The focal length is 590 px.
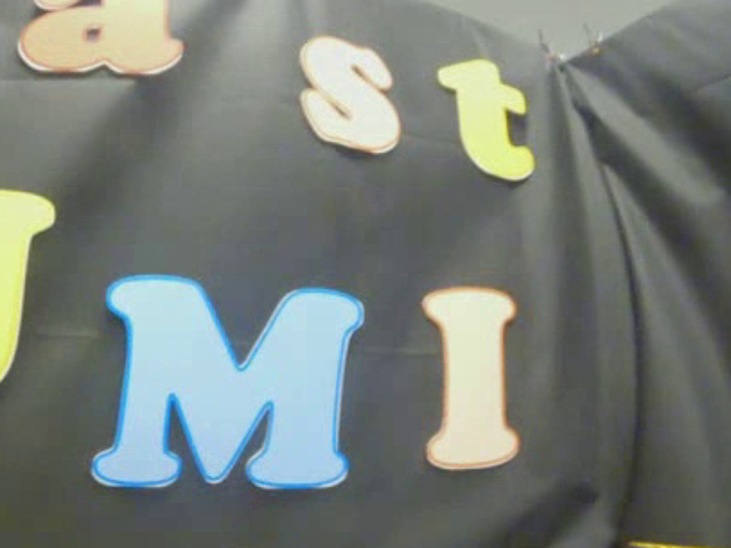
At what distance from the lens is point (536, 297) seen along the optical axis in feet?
3.416

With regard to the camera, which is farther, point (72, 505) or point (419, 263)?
point (419, 263)

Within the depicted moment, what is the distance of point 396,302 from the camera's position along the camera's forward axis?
34.96 inches

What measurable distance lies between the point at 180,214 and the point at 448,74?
652mm

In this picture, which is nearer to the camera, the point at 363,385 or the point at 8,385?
the point at 8,385

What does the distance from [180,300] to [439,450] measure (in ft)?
1.593

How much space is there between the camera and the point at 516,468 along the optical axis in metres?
0.955

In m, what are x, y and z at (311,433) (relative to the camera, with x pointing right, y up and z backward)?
(-0.066, -0.250, -0.781)

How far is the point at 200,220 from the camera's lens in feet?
2.476

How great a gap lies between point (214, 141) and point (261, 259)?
0.203 metres

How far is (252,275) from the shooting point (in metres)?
0.781

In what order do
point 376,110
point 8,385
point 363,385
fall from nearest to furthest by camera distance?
point 8,385, point 363,385, point 376,110

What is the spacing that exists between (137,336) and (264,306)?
186 mm

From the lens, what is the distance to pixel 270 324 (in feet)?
2.560

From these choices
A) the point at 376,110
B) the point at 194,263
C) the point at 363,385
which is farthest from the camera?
the point at 376,110

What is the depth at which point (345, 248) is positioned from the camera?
86.1cm

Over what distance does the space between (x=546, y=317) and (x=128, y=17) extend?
0.909 meters

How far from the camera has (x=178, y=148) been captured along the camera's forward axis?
2.481 feet

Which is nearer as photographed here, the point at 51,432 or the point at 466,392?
the point at 51,432

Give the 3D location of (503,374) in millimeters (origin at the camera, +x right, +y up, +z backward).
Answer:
(251, -179, -965)

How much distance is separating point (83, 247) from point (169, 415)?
278mm

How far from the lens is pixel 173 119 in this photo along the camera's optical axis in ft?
2.495

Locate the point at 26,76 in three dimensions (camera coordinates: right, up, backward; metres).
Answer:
(-0.441, 0.336, -0.666)
